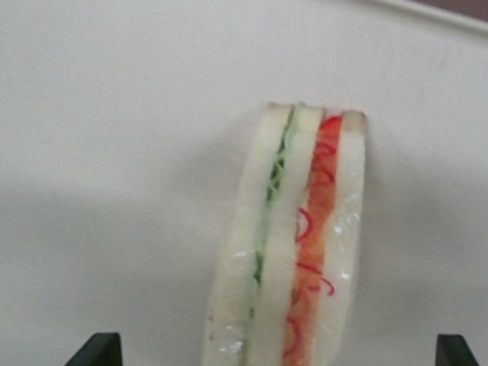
What's the tool-frame vertical offset between the gripper's line and the sandwich? Tell me briefly.
Around 0.8 centimetres up, I think.

Along the approach axis only, how far from the fingertips to the sandwich? Tell me briefly.
3.9 centimetres forward.

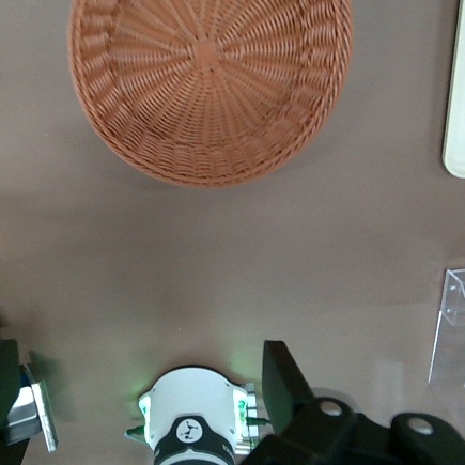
What's the tool-frame vertical offset between the gripper's line and the basket at (x=208, y=60)? Tell me briefly.
Around 17.4 centimetres up, I think.

Along the approach axis only, how far from the fingertips to the basket at (x=208, y=60)? Tell me briefly.
34.4 centimetres forward.

